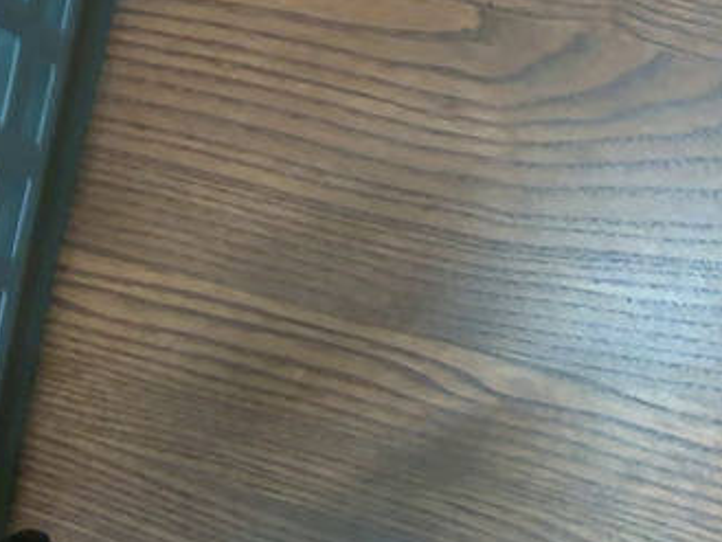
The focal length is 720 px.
Input: Distance of the surface at (x=108, y=14) from the lens?
(A) 57.0 cm (B) 14.5 cm (C) 7.3 cm (D) 28.7 cm
Output: D
Input: What depth would a depth sensor at the camera report for the surface at (x=141, y=501)?
(A) 27.2 cm (B) 57.6 cm
Output: A
Input: Distance of the surface at (x=630, y=69) relative to the surface at (x=108, y=14)?
(A) 19.7 cm (B) 6.3 cm (C) 3.6 cm (D) 11.1 cm
Output: A
Input: How far does the surface at (x=207, y=301) lie from the point of view of this shot?
(A) 10.0 cm (B) 19.6 cm (C) 27.4 cm (D) 14.0 cm
Output: C
Input: how far is the surface at (x=488, y=385) from the surface at (x=578, y=339) in real life
(A) 1.8 cm (B) 0.9 cm (C) 0.4 cm (D) 3.6 cm
Output: D
Input: Has the surface at (x=578, y=339) got more than 30 cm of space between it and the camera?
(A) No (B) Yes
Output: A
Input: What depth does the camera see the surface at (x=630, y=69) at?
(A) 12.9 cm (B) 25.5 cm (C) 50.3 cm (D) 99.3 cm
Output: B
Input: What's the range from the camera to the surface at (x=488, y=385)?
(A) 7.5 cm (B) 13.8 cm (C) 25.4 cm
Output: C
